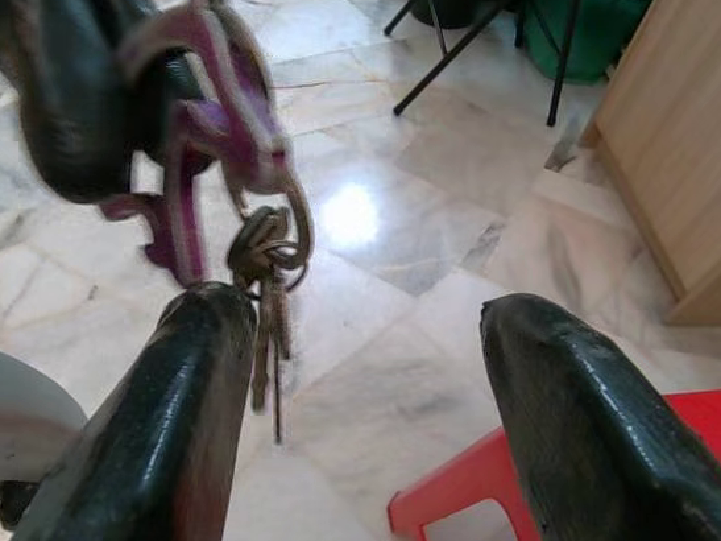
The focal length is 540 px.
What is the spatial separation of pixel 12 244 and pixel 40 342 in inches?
9.56

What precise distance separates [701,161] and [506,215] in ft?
1.284

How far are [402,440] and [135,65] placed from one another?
0.859m

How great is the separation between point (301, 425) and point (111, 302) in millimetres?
423

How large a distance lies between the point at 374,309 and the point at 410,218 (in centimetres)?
26.7

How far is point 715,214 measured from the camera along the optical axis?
973 mm

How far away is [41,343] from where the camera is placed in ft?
3.015

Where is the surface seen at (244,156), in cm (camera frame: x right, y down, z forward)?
(-1.9, -1.9, 8.8)

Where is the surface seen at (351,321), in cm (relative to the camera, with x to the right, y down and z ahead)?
(-1.8, 9.8, 102.4)

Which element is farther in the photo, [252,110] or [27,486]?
[27,486]

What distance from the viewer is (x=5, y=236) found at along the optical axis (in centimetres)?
104.3

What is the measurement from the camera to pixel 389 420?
912mm

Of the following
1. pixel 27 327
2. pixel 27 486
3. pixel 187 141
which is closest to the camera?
pixel 187 141

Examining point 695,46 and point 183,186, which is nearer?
point 183,186

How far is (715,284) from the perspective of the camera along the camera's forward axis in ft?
3.203

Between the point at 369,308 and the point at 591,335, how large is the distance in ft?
3.193

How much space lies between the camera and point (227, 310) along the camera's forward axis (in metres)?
0.095

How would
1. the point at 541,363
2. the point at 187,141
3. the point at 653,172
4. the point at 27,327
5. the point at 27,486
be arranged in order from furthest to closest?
the point at 653,172
the point at 27,327
the point at 27,486
the point at 187,141
the point at 541,363

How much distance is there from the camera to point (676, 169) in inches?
41.96

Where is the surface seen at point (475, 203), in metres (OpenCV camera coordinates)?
(0.270, -0.157, 1.254)

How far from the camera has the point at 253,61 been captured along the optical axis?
9.6 cm

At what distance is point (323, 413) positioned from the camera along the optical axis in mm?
906

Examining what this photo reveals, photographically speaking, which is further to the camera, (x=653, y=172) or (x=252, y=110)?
(x=653, y=172)
